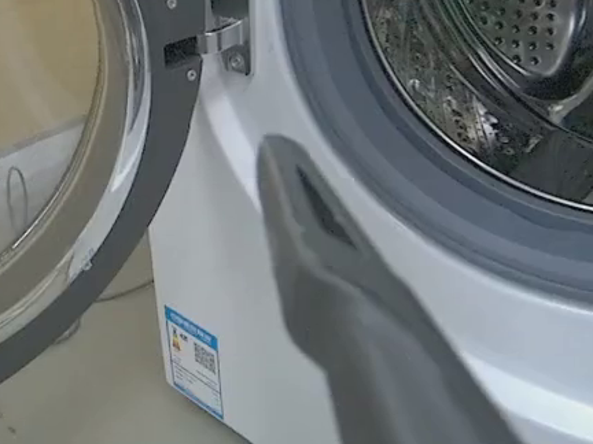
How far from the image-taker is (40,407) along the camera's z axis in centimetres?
74.1

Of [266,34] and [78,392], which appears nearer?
[266,34]

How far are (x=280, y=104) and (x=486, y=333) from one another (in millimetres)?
197

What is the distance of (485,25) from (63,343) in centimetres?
61.2

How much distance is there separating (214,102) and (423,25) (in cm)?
33.7

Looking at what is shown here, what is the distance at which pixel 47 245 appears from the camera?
1.401ft

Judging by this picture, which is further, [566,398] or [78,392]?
[78,392]

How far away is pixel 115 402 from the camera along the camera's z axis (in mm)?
758

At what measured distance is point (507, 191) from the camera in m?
0.48

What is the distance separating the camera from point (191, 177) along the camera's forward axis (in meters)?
0.56

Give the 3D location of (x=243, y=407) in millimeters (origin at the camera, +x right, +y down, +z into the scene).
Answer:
(-52, 173, 670)

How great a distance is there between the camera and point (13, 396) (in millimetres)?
749

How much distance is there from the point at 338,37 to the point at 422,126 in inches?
3.52

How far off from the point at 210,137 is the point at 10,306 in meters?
0.20

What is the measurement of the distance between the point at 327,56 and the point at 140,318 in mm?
523

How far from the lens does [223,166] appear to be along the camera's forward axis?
0.53m

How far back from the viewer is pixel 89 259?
44.4 cm

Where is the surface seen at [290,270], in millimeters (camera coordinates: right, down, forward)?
(-1, 6, 93)

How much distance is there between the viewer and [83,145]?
418 millimetres

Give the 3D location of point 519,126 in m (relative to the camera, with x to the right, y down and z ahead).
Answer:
(0.227, -0.103, 0.777)
